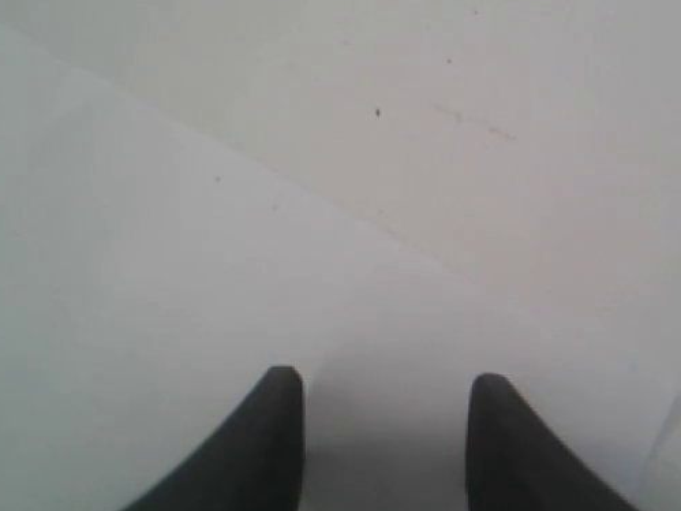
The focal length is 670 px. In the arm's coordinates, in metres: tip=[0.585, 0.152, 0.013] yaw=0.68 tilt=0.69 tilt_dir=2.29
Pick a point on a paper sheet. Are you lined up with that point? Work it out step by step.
Paper sheet: at (145, 268)
Where the gripper would land if it went straight down: (394, 461)
Error right in the image: about -0.055 m
Error up in the image: about 0.040 m
Image right, in the arm's axes = (cos(yaw), sin(yaw)) = (cos(0.68), sin(0.68)) = (0.778, 0.629)
Image up, in the arm's axes = (-sin(yaw), cos(yaw)) = (-0.629, 0.778)
Move = error right * image right + error up * image up = -0.055 * (0.778, 0.629) + 0.040 * (-0.629, 0.778) = (-0.068, -0.003) m
Goal = tip + move = (0.585, 0.152) + (-0.068, -0.003) = (0.517, 0.149) m
Length of the move = sqrt((-0.068)^2 + (-0.003)^2) = 0.068 m
Lined up (within 0.02 m)? 0.068 >= 0.02, so no
